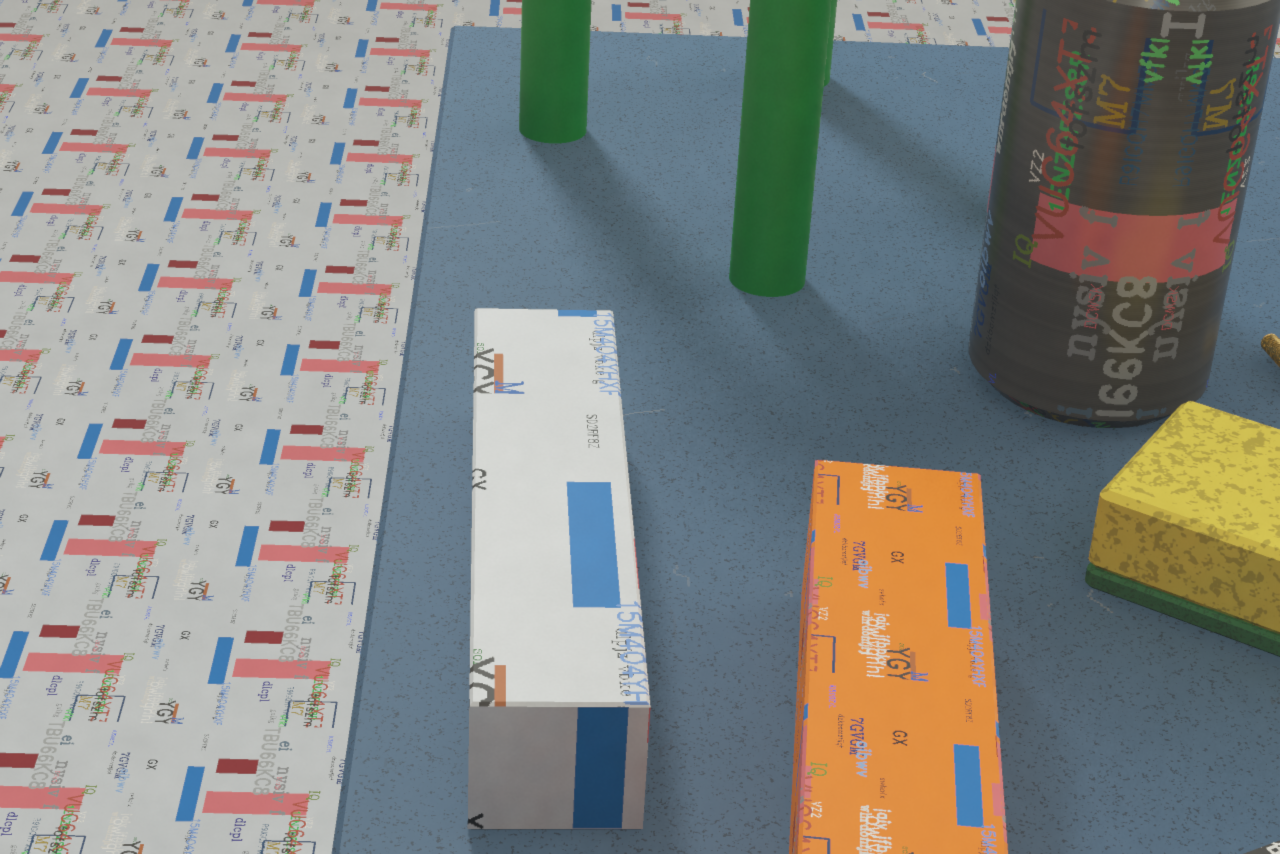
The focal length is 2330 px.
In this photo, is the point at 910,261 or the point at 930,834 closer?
the point at 930,834

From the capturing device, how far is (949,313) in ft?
2.484

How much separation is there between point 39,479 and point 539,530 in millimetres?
1775

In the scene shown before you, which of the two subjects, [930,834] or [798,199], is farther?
[798,199]

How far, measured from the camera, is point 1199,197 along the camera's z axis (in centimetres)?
65.6

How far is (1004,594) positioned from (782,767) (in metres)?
0.099

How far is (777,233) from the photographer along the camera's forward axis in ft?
2.458

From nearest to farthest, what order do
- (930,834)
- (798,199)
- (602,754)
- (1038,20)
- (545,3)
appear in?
1. (930,834)
2. (602,754)
3. (1038,20)
4. (798,199)
5. (545,3)

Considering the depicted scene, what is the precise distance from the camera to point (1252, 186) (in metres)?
0.855

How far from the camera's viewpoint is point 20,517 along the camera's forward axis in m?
2.196

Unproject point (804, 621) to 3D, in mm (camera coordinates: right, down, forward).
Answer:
(40, 47, 562)

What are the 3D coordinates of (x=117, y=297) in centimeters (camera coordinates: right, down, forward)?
(-58.0, -14.4, 258.2)

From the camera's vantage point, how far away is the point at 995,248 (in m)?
0.690

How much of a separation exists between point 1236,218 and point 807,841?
0.950 feet

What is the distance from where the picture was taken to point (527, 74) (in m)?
0.849

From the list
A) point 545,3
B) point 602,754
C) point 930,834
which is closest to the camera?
point 930,834

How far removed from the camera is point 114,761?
1896 mm

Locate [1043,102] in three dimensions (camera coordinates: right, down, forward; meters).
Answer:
(0.113, -0.091, 0.654)

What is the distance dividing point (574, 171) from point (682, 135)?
0.054 metres

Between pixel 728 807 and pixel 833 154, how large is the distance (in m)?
0.378

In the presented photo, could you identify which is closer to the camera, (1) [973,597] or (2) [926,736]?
(2) [926,736]

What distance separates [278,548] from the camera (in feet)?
7.127

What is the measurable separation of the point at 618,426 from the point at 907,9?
9.735 feet
